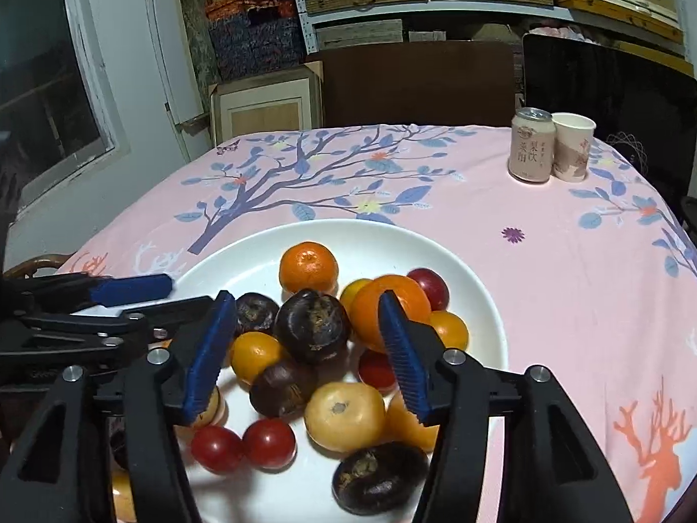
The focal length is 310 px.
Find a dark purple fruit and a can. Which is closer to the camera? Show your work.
Dark purple fruit: pixel (314, 326), depth ≈ 15.5 cm
Can: pixel (530, 150), depth ≈ 31.5 cm
Compare the depths: 15.5 < 31.5
Closer: dark purple fruit
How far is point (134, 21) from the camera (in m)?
1.092
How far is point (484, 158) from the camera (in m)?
0.407
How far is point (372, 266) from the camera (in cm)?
25.8
